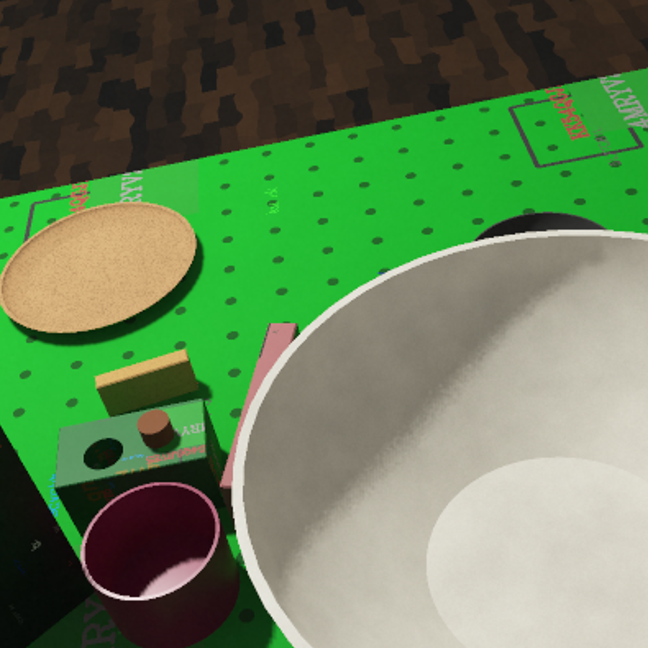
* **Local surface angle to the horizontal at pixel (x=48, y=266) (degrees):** 1
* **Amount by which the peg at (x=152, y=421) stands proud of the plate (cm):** 1.0
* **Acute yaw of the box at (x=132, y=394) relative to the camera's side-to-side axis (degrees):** 16
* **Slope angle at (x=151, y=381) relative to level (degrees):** 89
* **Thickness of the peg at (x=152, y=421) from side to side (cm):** 1.6
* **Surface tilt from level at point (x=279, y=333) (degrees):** 0
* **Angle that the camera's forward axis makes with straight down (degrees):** 49
